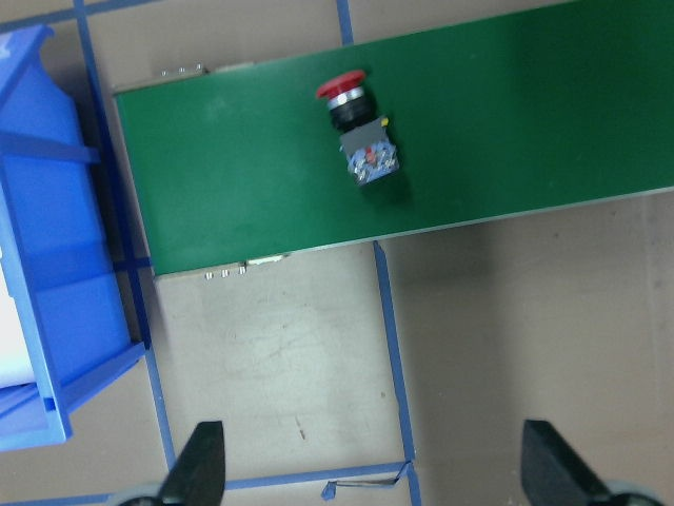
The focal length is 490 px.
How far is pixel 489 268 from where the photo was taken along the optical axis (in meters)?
0.453

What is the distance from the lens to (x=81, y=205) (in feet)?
1.435

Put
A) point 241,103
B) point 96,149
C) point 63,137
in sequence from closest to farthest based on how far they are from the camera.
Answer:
point 241,103
point 63,137
point 96,149

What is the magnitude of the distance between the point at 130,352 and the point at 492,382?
13.45 inches

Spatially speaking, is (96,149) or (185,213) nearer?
(185,213)

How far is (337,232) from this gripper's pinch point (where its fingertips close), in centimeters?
24.1

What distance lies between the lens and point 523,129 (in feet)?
1.220

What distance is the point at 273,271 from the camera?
1.536 feet

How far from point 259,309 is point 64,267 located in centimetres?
17.0

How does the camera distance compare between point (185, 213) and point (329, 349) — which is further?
point (329, 349)

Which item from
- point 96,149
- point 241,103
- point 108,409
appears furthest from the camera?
point 108,409

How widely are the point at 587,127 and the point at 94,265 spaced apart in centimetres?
43.0

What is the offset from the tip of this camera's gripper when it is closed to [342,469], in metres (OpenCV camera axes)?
(-0.009, 0.156, 0.325)

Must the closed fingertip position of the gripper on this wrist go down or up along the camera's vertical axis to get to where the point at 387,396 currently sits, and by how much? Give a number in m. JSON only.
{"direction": "down", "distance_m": 0.080}

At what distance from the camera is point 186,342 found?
0.482 m

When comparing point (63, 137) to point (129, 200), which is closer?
point (63, 137)

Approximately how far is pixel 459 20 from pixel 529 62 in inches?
3.76

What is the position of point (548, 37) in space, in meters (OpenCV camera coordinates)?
(0.155, -0.162, 0.364)

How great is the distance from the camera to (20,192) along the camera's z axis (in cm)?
35.9

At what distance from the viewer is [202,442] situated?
131 millimetres

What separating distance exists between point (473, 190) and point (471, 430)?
0.240m

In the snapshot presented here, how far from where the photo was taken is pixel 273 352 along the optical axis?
18.79 inches

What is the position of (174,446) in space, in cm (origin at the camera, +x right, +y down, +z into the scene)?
(-16.8, 19.4, 49.6)

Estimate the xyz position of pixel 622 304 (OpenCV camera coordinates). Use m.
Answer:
(0.260, 0.045, 0.448)

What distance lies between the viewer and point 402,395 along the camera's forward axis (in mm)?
472

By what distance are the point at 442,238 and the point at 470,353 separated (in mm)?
113

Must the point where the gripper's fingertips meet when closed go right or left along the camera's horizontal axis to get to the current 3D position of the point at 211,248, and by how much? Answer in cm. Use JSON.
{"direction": "left", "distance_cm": 11.7}
